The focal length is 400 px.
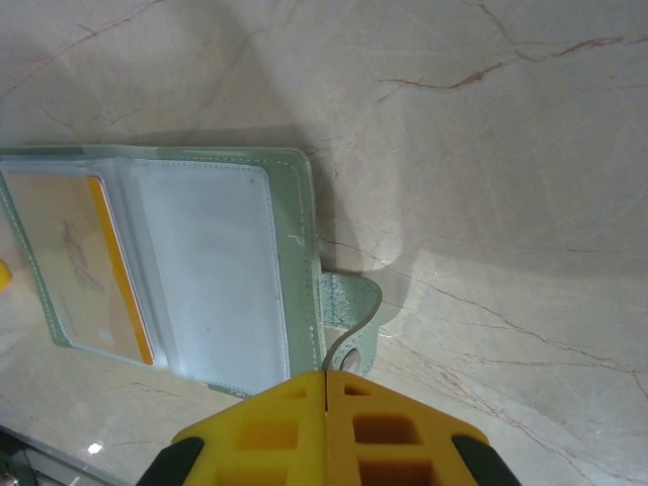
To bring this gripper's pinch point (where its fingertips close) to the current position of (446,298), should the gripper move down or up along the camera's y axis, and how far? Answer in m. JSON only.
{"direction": "up", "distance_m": 0.019}

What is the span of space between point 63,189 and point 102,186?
0.87 inches

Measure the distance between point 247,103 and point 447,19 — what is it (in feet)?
0.200

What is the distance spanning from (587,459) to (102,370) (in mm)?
224

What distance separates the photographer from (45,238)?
0.555 feet

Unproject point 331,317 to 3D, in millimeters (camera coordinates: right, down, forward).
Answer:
(4, 25, 135)

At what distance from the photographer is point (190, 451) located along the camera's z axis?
6.0 cm

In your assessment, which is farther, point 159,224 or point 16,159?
point 16,159

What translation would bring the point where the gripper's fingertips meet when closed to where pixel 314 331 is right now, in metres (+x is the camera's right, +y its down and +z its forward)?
(-0.003, -0.006, 0.042)

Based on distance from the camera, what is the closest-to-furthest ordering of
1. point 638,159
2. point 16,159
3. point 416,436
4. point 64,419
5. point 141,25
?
1. point 416,436
2. point 638,159
3. point 141,25
4. point 16,159
5. point 64,419

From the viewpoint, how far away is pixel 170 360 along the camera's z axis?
171 millimetres

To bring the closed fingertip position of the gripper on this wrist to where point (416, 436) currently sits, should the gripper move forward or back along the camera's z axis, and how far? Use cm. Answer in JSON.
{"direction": "back", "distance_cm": 2.8}

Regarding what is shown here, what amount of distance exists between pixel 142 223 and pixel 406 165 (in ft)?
0.316

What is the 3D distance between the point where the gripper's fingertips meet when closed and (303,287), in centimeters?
4.3

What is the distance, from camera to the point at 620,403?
0.112 metres

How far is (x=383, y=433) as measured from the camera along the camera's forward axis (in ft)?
0.237

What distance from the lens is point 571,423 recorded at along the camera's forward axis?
12.0cm

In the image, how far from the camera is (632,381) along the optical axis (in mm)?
108

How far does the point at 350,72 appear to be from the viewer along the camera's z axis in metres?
0.107

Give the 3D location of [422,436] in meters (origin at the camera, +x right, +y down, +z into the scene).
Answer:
(0.016, 0.031, 0.063)

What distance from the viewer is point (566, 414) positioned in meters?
0.120

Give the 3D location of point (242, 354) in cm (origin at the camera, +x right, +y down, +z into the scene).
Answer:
(-3.0, 4.2, 15.3)

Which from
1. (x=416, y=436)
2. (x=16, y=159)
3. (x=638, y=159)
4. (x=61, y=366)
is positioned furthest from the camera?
(x=61, y=366)

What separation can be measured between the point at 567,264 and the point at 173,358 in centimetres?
15.0

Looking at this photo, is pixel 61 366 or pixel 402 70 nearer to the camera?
pixel 402 70

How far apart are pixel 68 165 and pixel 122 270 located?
4.4 cm

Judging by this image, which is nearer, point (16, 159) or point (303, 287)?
point (303, 287)
